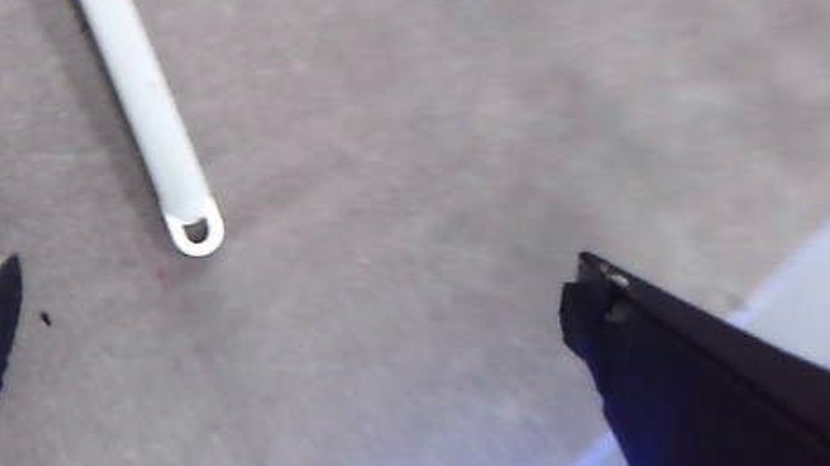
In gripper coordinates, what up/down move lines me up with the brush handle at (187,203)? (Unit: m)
down 0.068

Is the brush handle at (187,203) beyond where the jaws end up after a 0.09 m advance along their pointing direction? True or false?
true

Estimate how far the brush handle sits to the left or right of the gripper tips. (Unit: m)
left 0.043

